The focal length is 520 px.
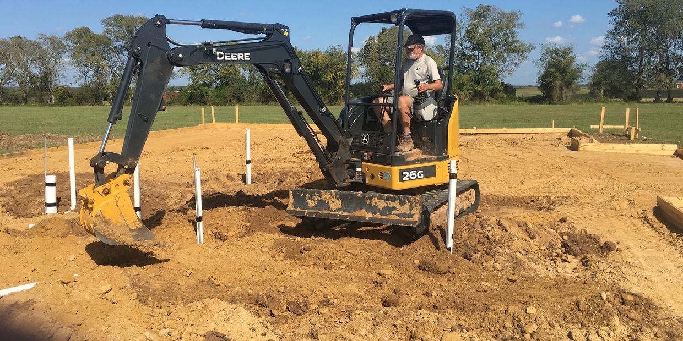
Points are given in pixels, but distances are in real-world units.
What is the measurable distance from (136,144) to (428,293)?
11.7 ft

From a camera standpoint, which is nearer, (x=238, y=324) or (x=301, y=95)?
(x=238, y=324)

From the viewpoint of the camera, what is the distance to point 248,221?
26.4ft

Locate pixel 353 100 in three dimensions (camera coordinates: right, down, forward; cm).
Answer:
(17, -101, 749)

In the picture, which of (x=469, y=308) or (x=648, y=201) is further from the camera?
(x=648, y=201)

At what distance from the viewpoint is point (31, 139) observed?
1777cm

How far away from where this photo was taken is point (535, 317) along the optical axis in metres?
4.68

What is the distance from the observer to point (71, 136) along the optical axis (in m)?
19.4

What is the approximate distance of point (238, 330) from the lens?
14.6 feet

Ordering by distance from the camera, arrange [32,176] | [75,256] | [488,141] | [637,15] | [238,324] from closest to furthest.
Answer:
[238,324] < [75,256] < [32,176] < [488,141] < [637,15]

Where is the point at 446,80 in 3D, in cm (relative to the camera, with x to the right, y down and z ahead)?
(150, -128, 738)

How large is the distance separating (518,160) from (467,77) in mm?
50464

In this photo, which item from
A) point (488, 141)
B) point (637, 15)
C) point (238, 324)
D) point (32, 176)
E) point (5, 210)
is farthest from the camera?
point (637, 15)

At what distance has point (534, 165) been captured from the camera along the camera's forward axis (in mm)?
13148

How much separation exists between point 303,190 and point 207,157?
7901mm

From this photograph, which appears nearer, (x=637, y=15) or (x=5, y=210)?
(x=5, y=210)

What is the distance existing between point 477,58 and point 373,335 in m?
65.4

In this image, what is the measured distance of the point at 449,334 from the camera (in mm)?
4387

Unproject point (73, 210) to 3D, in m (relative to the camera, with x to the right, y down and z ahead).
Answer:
(-4.35, 0.66, 8.41)

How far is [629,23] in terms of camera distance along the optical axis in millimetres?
61156

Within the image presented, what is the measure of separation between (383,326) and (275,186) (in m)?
6.46

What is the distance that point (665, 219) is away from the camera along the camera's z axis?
8078 mm

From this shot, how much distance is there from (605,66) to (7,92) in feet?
247
